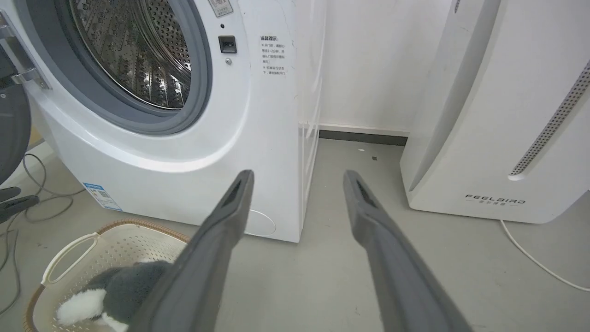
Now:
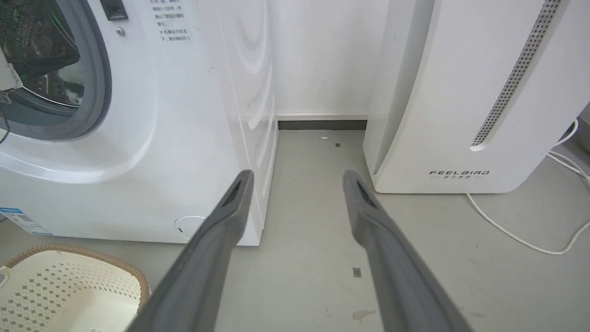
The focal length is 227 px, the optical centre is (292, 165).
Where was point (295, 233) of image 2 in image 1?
[330, 236]
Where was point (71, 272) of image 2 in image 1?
[142, 244]
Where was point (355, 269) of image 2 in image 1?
hidden
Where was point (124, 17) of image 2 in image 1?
[234, 52]
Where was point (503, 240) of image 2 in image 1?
[532, 269]
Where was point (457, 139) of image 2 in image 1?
[497, 167]
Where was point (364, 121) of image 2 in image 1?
[404, 138]
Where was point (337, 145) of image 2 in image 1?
[374, 158]
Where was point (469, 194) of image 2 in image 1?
[502, 221]
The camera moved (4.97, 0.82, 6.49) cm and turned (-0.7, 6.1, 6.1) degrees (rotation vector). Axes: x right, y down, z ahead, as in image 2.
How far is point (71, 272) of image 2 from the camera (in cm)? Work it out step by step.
Same point in image 1: (142, 244)
Lens distortion: too large to triangulate
Estimated depth ≈ 42.4 cm
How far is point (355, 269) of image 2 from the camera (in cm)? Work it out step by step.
Same point in image 1: hidden, so can't triangulate
Estimated depth ≈ 49.9 cm
